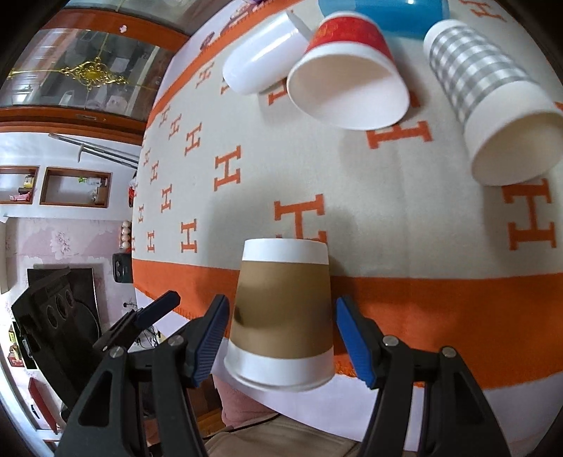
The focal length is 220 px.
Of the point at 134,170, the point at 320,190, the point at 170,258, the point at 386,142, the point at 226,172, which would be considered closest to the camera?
the point at 386,142

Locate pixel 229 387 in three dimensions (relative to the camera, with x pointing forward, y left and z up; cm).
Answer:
(28.7, 8.6, -23.8)

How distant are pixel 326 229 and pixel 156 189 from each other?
1.203 ft

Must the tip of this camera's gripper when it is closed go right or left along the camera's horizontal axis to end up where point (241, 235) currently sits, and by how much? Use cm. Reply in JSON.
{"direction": "left", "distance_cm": 4.0}

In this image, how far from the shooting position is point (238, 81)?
16.0 cm

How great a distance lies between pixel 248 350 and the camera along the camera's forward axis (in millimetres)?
106

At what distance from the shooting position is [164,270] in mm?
325

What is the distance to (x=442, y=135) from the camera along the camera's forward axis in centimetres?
9.6

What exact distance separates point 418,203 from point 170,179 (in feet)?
1.160

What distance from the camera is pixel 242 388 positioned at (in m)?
0.209

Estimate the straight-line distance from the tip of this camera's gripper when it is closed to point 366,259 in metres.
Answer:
0.059

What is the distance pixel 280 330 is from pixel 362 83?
146mm

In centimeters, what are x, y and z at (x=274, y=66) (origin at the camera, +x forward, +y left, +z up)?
(14.2, 0.6, 15.4)

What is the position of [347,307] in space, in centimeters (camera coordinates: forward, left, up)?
(10.1, -3.3, -3.3)

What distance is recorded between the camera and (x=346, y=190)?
0.140 m

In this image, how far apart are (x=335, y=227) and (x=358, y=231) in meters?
0.017

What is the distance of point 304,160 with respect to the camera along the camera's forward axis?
16.0 centimetres

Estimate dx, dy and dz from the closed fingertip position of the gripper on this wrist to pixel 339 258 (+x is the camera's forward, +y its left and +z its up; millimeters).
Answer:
(14, -38, 25)

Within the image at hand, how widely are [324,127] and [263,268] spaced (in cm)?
11.7

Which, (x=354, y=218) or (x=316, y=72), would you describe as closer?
(x=316, y=72)

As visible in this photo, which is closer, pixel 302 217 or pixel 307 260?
pixel 307 260

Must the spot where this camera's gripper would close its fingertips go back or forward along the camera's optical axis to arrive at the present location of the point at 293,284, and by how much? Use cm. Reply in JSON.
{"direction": "back", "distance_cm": 2.0}

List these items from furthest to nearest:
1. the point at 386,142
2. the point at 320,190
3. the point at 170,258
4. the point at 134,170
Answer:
the point at 134,170 → the point at 170,258 → the point at 320,190 → the point at 386,142

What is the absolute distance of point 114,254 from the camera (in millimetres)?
1191

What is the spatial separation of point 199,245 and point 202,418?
1.932 meters

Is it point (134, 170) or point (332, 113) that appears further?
point (134, 170)

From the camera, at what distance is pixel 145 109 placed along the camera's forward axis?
1021mm
